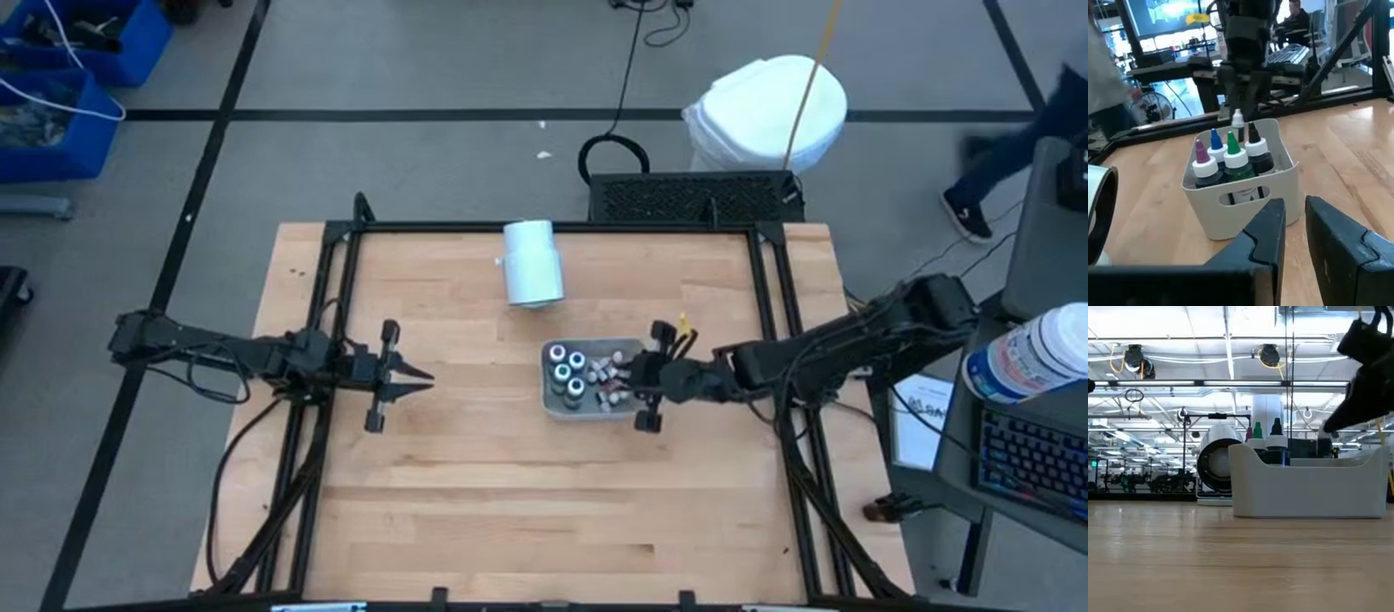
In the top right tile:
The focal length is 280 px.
<question>How far must the end effector travel sideways and vertically to aim directly at the tray at [1239, 208]?
1) left: 0.042 m, then down: 0.110 m 2) left: 0.042 m, then up: 0.110 m 3) right: 0.042 m, then up: 0.110 m 4) right: 0.042 m, then down: 0.110 m</question>
<answer>1)</answer>
<question>How far in the gripper's pointing direction does the tray at [1239, 208] lie beyond the fingertips?
1) 0.091 m 2) 0.183 m</question>
<answer>2)</answer>
